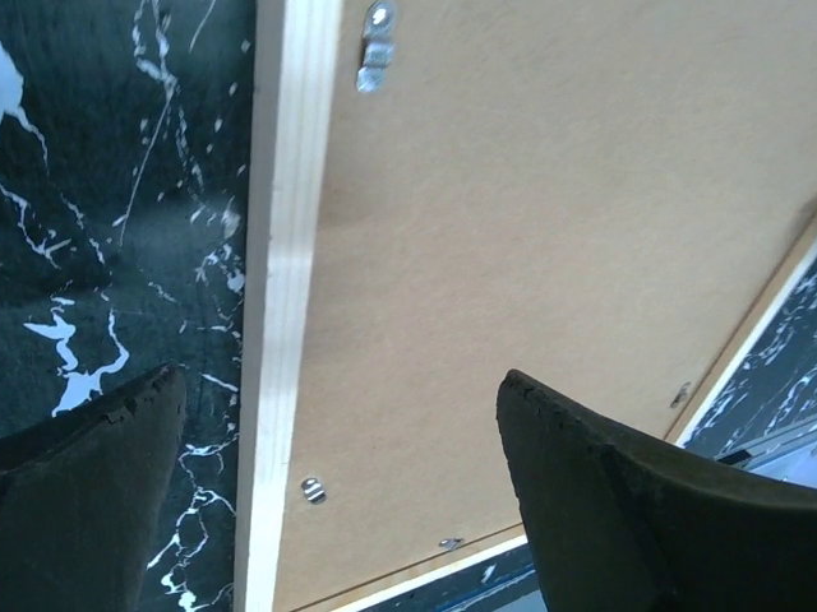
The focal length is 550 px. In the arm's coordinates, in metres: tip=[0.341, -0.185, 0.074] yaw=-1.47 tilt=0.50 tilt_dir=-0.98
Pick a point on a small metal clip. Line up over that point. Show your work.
Small metal clip: pixel (379, 47)
Spot straight below the gripper: (286, 296)
Offset right in the picture ≈ 0.032 m
Offset up in the picture ≈ 0.072 m
Picture right, in the arm's axes = (cos(yaw), sin(yaw)) = (cos(-1.47), sin(-1.47)) = (0.101, -0.995)
Picture up, in the arm's axes = (-sin(yaw), cos(yaw)) = (0.995, 0.101)
Move = offset right · picture right + offset up · picture up = 0.032 · (0.101, -0.995) + 0.072 · (0.995, 0.101) = (0.075, -0.025) m
Goal = tip + move = (0.341, -0.185) + (0.075, -0.025) = (0.416, -0.210) m
Distance to move = √(0.075² + (-0.025)²) = 0.079 m
Lined up before moving (within 0.02 m)? 0.079 ≥ 0.02, so no
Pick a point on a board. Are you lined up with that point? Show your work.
Board: pixel (594, 152)
Spot straight below the gripper: (286, 296)
Offset right in the picture ≈ 0.125 m
Offset up in the picture ≈ 0.029 m
Picture right, in the arm's axes = (cos(yaw), sin(yaw)) = (cos(-1.47), sin(-1.47)) = (0.101, -0.995)
Picture up, in the arm's axes = (-sin(yaw), cos(yaw)) = (0.995, 0.101)
Move = offset right · picture right + offset up · picture up = 0.125 · (0.101, -0.995) + 0.029 · (0.995, 0.101) = (0.041, -0.121) m
Goal = tip + move = (0.341, -0.185) + (0.041, -0.121) = (0.382, -0.306) m
Distance to move = √(0.041² + (-0.121)²) = 0.128 m
Lined up (within 0.02 m)? 0.128 ≥ 0.02, so no
